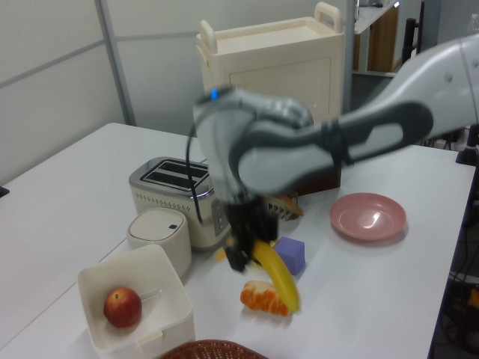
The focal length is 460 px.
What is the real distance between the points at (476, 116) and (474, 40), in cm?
8.9
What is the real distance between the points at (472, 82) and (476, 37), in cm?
6.1
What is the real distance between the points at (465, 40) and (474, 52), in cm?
2.7
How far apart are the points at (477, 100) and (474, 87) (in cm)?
1.7
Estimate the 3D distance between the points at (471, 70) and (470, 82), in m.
0.014
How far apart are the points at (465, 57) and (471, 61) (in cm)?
0.9
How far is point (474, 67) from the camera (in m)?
0.528
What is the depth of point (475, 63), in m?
0.528
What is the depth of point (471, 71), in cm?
52.9
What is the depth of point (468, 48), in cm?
53.8
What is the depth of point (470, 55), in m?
0.532
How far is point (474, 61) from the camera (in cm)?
52.9
